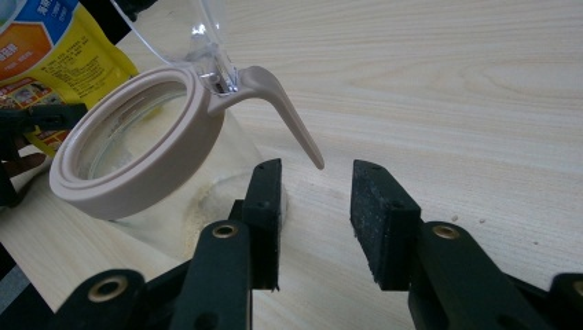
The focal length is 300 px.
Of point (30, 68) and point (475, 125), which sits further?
point (30, 68)

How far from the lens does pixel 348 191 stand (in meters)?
0.178

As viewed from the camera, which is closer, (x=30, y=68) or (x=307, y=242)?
(x=307, y=242)

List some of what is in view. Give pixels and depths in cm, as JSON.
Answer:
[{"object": "jar", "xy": [131, 165], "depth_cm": 10.6}]

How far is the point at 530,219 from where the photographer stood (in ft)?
0.439

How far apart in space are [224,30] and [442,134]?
31.5cm

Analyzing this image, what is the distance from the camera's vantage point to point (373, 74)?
0.754 feet

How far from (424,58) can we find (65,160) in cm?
23.0

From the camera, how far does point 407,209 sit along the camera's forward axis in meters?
0.072

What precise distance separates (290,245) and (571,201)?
0.134 meters

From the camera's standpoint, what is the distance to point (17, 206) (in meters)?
0.321

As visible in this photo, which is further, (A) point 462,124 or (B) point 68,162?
(A) point 462,124

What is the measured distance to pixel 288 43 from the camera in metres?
0.306

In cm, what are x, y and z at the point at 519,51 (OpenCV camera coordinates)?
(14.7, -7.3, 19.1)

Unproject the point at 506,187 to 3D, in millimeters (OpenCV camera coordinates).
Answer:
(106, 11, 145)

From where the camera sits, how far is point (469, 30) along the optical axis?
0.718 ft

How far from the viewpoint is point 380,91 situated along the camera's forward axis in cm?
21.6

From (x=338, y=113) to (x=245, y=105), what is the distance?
92mm
